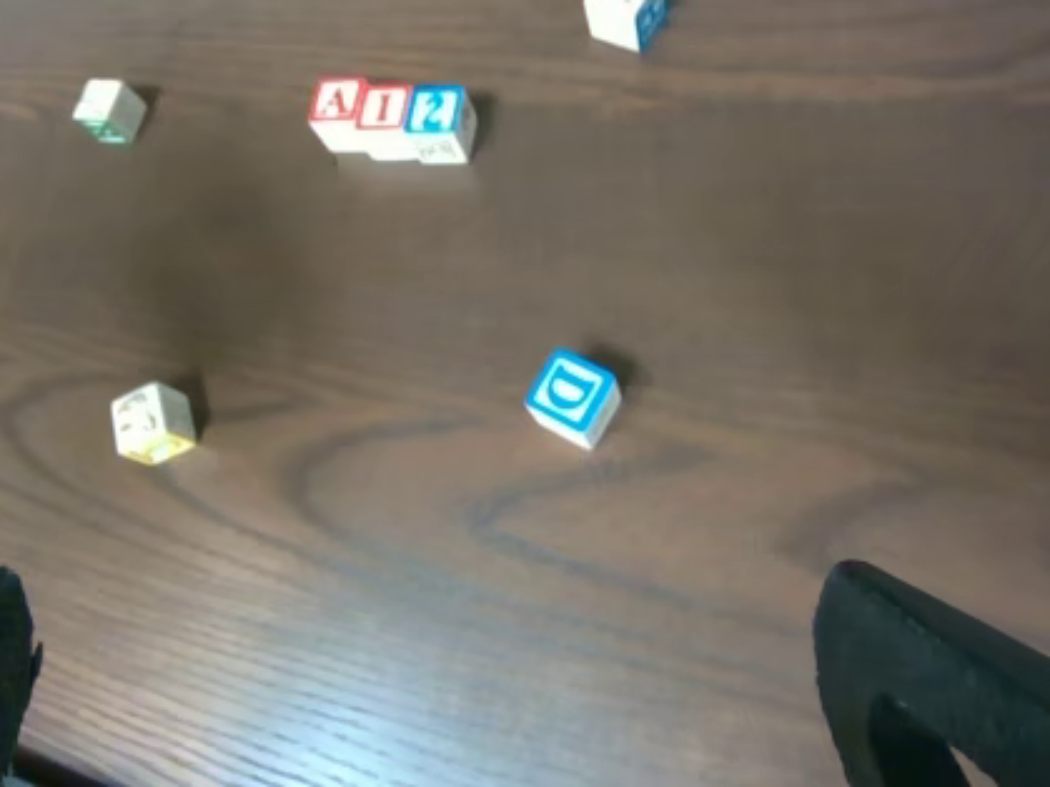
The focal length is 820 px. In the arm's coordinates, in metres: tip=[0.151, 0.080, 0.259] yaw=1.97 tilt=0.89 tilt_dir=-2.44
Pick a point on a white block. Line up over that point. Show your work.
White block: at (337, 96)
Spot straight below the gripper: (643, 671)
Gap right in the image ≈ -0.134 m
Gap up in the image ≈ 0.299 m
Image right, in the arm's axes = (cos(yaw), sin(yaw)) = (cos(1.97), sin(1.97)) = (-0.389, 0.921)
Image up, in the arm's axes = (-sin(yaw), cos(yaw)) = (-0.921, -0.389)
Move = gap right × image right + gap up × image up = -0.134 × (-0.389, 0.921) + 0.299 × (-0.921, -0.389) = (-0.223, -0.240) m
Goal = tip + move = (0.151, 0.080) + (-0.223, -0.240) = (-0.072, -0.160) m
Distance to move = √((-0.223)² + (-0.240)²) = 0.328 m
Already lined up (within 0.02 m)? 0.328 ≥ 0.02, so no
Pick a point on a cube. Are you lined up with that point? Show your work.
Cube: at (154, 422)
Spot straight below the gripper: (643, 671)
Gap right in the image ≈ -0.230 m
Gap up in the image ≈ 0.118 m
Image right, in the arm's axes = (cos(yaw), sin(yaw)) = (cos(1.97), sin(1.97)) = (-0.389, 0.921)
Image up, in the arm's axes = (-sin(yaw), cos(yaw)) = (-0.921, -0.389)
Move = gap right × image right + gap up × image up = -0.230 × (-0.389, 0.921) + 0.118 × (-0.921, -0.389) = (-0.019, -0.258) m
Goal = tip + move = (0.151, 0.080) + (-0.019, -0.258) = (0.132, -0.178) m
Distance to move = √((-0.019)² + (-0.258)²) = 0.259 m
Lined up (within 0.02 m)? 0.259 ≥ 0.02, so no
